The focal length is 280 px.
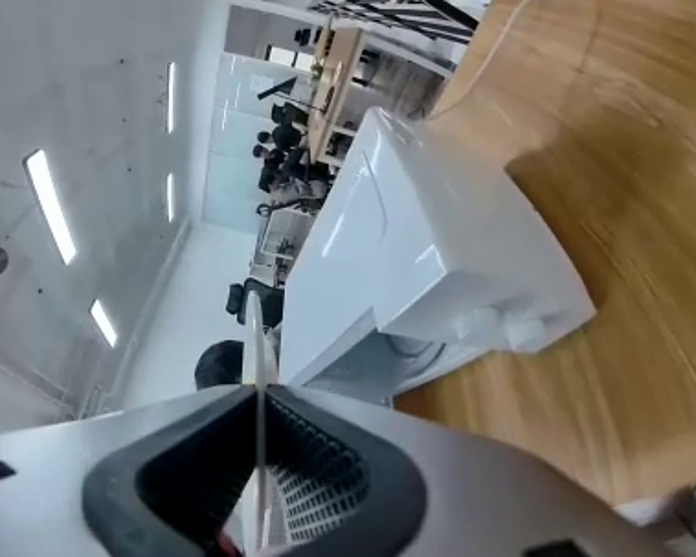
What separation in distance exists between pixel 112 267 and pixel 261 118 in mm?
4149

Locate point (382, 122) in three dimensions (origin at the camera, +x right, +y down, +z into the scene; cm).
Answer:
(5.1, -18.9, 31.9)

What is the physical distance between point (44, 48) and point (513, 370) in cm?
392.3

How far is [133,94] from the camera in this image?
122.41 inches

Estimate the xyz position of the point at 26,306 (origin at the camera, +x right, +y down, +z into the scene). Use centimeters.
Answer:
(-365.1, 44.0, 185.0)

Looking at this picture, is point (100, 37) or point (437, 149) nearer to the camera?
point (437, 149)

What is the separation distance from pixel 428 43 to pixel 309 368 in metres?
2.574

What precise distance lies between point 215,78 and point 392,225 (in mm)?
5488

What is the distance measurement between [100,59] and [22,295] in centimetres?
324.7

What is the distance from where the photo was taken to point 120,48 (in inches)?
89.42

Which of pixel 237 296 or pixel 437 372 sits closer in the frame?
pixel 437 372

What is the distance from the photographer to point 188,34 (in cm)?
311.7

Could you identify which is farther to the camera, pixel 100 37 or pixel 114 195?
pixel 114 195

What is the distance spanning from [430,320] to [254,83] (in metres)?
5.398

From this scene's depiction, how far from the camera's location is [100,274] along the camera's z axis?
3607mm

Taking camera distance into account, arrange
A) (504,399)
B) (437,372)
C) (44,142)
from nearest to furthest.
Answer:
1. (504,399)
2. (437,372)
3. (44,142)

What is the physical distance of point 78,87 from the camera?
181.9 cm

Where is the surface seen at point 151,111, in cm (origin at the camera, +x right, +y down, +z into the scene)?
(-364.1, -329.6, 388.1)

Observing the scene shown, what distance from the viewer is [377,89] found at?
2975 mm

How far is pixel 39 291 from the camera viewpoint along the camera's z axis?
2.065 metres

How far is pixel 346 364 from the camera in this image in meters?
0.591

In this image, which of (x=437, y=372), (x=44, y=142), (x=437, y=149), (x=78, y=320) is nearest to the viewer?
(x=437, y=149)

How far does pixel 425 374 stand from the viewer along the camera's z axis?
0.478 metres
